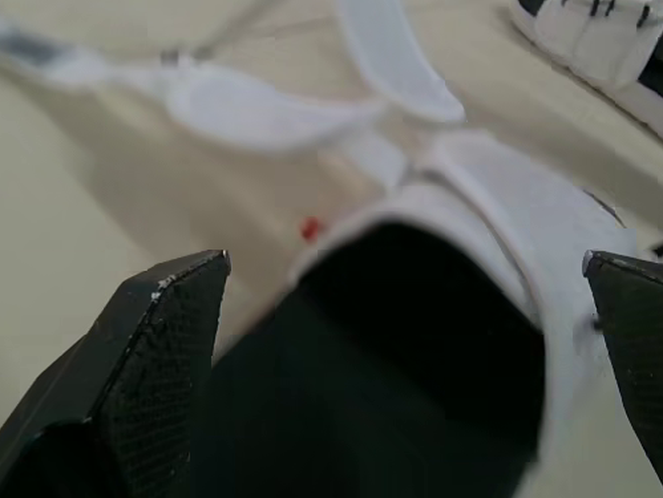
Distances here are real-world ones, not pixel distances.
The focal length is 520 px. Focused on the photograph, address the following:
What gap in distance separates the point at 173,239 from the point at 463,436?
112 mm

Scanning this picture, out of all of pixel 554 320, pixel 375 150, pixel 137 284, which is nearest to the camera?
pixel 137 284

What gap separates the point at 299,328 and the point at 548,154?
232 millimetres

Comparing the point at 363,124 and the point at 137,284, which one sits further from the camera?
the point at 363,124

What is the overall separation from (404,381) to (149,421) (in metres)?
0.09

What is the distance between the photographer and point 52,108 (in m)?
0.21

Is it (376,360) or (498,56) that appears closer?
(376,360)

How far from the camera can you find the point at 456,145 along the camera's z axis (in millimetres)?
162

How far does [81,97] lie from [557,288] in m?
0.20

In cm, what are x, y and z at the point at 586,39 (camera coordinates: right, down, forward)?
(20.7, -17.0, 40.5)

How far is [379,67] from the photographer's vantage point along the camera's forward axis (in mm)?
189

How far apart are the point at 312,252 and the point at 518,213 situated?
5.9 centimetres

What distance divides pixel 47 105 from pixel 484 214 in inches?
6.90

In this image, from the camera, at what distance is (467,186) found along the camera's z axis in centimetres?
14.4

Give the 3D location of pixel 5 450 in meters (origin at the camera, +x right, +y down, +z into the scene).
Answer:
(-0.033, 0.021, 0.056)

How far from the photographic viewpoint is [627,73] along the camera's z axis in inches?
15.31

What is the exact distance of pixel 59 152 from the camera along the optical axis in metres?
0.19

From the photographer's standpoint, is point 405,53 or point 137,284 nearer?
point 137,284

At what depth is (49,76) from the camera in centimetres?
22.1

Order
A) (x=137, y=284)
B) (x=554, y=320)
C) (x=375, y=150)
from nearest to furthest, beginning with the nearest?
(x=137, y=284), (x=554, y=320), (x=375, y=150)

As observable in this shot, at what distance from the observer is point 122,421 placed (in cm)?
6.3

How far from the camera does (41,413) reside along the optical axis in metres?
0.06

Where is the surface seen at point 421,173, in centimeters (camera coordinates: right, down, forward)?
(2.7, -2.2, 15.4)
